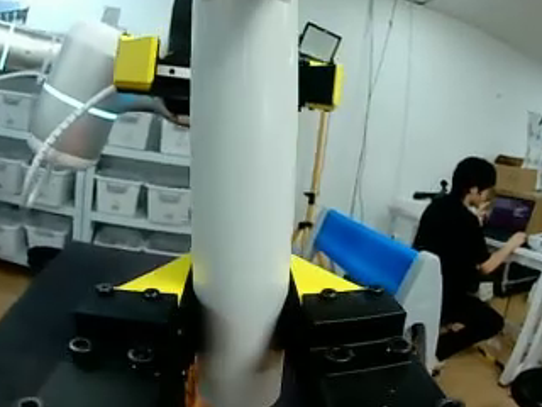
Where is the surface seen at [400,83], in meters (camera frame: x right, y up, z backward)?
(1.176, 1.014, -2.915)

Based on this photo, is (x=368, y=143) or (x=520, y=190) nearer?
(x=368, y=143)

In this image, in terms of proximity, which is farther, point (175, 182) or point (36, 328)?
point (175, 182)

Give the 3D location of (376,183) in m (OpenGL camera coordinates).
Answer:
(0.915, 0.145, -3.009)

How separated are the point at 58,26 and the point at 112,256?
2.23 m

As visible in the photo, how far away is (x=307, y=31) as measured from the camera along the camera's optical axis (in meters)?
1.83

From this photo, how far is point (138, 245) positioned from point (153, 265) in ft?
4.70

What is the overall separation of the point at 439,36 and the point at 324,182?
1875 millimetres

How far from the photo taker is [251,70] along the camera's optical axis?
0.07 m

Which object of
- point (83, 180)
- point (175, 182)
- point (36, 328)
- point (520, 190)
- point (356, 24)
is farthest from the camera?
point (520, 190)

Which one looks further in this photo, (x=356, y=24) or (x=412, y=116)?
(x=412, y=116)

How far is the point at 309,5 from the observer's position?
101.40 inches

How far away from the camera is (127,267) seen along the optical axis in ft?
2.81

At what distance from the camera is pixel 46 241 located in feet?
6.41

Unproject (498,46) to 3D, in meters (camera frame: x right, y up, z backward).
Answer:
(2.651, 1.598, -3.177)

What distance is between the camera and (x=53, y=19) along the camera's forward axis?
208.8 cm

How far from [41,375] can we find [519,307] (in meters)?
3.36

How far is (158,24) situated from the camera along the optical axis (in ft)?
7.59

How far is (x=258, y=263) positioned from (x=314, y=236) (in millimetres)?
550

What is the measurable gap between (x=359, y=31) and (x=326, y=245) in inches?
106.50

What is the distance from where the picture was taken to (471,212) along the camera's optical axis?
1.62 metres

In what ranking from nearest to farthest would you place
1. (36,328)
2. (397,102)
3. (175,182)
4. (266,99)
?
(266,99) → (36,328) → (175,182) → (397,102)

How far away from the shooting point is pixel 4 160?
5.731ft
